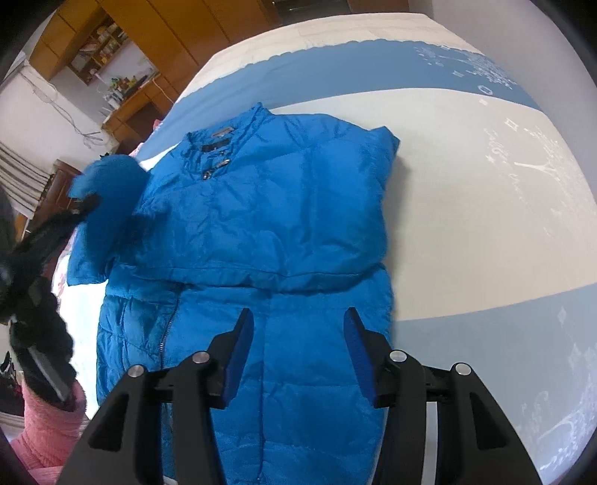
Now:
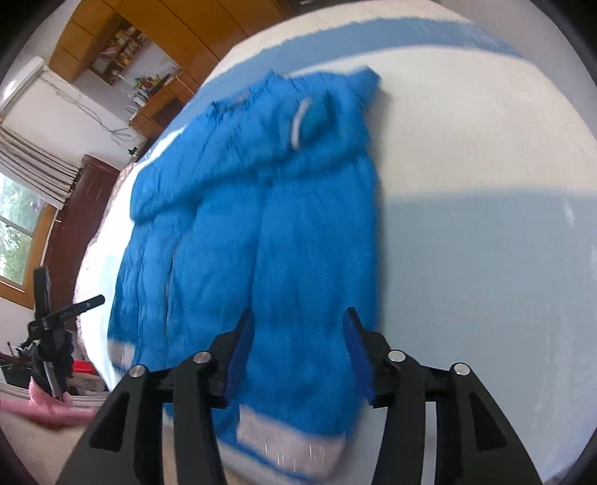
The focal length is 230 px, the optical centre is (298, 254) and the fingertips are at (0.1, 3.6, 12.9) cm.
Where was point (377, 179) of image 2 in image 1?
[392, 294]
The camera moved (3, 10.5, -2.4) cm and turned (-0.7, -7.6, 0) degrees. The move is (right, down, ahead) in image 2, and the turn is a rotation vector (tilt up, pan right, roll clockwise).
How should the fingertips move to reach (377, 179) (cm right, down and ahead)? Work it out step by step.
Same point in image 1: (392, 294)
Lens distortion: too large to triangulate
Depth ~ 18.7 cm
Right of the camera ~ 7.0 cm
Down from the camera ~ -6.6 cm
Offset = (right, down, depth) - fingertips = (7.0, -6.6, 18.7) - (0.1, 3.6, 12.9) = (6.9, -10.2, 5.8) cm
Would closing now pinch that exact spot? no
